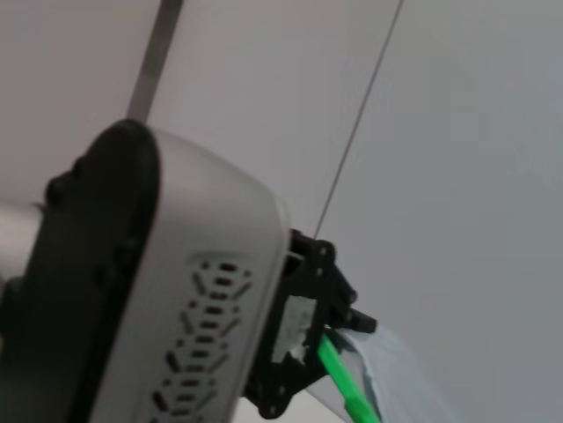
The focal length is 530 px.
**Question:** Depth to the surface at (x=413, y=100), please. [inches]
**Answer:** 20.4 in

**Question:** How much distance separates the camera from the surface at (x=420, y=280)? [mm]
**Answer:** 499 mm

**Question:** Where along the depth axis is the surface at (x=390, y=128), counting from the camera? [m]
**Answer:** 0.536 m

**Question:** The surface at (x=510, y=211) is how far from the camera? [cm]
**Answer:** 44.8 cm

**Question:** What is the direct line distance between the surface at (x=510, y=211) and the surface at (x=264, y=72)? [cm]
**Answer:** 34.5 cm

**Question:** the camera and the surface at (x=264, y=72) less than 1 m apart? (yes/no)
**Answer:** yes

